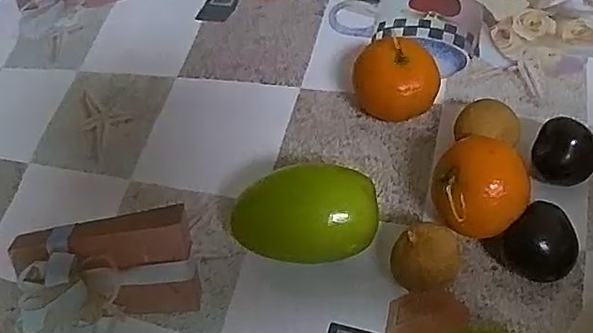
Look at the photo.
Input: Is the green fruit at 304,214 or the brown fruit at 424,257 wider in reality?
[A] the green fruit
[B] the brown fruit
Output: A
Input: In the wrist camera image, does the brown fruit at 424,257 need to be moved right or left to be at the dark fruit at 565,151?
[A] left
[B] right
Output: B
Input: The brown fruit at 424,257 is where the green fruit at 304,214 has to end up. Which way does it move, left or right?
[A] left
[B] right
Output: B
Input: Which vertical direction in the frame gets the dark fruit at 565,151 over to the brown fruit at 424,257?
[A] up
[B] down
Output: B
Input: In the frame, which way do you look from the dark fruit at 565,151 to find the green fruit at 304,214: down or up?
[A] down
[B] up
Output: A
